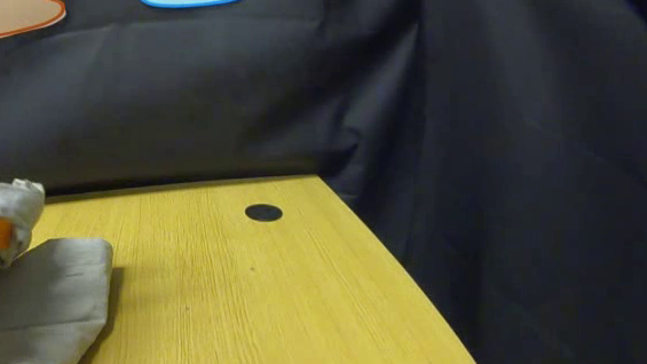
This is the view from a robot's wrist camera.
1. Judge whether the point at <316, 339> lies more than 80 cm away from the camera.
Nope.
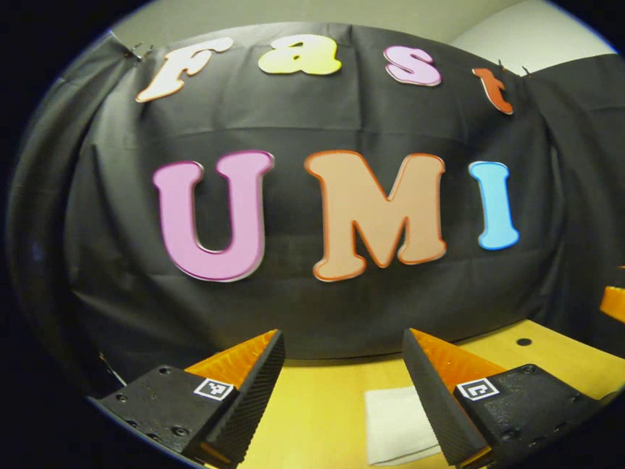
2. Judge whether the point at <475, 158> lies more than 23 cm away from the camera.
Yep.
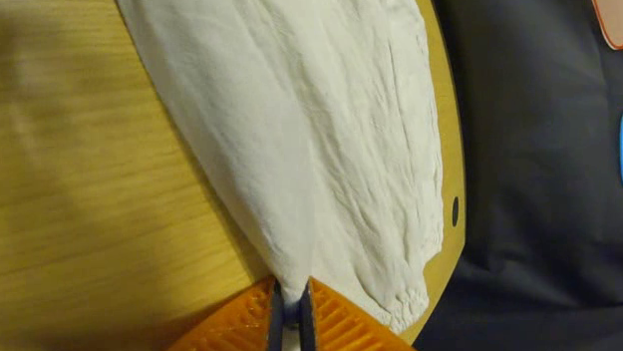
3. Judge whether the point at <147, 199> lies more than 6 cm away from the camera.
Yep.
